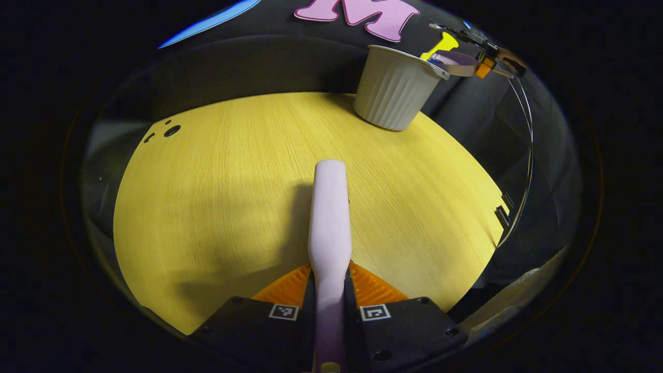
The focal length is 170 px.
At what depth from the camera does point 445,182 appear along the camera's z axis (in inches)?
11.30

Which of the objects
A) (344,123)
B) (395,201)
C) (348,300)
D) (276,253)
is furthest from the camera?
(344,123)

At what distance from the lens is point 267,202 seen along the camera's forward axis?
0.192m

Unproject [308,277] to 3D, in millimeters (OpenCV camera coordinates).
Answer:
(-18, 77, 112)

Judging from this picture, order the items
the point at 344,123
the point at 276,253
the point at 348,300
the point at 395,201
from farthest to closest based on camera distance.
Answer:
the point at 344,123 → the point at 395,201 → the point at 276,253 → the point at 348,300

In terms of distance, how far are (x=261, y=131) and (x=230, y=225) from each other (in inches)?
7.48

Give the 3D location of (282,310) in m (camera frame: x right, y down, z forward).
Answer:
(-0.027, 0.074, 0.065)

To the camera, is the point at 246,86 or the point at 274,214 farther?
the point at 246,86

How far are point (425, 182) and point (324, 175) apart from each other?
0.699ft

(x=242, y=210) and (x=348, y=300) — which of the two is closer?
(x=348, y=300)

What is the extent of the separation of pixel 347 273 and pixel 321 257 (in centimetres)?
2.9

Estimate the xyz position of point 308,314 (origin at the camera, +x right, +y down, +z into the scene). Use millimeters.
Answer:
(-13, 81, 70)

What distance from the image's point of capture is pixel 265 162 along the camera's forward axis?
22.5cm

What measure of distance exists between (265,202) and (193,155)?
181mm

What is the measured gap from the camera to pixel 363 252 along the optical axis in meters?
0.179

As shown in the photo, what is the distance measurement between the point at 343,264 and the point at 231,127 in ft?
1.041

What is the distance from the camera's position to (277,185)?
207 millimetres

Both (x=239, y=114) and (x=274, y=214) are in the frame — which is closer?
(x=274, y=214)

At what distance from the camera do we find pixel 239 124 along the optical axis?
262 millimetres

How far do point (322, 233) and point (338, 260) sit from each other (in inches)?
1.03

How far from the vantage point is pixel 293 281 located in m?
0.105

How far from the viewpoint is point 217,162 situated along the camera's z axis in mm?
210

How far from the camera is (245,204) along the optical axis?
0.185 metres
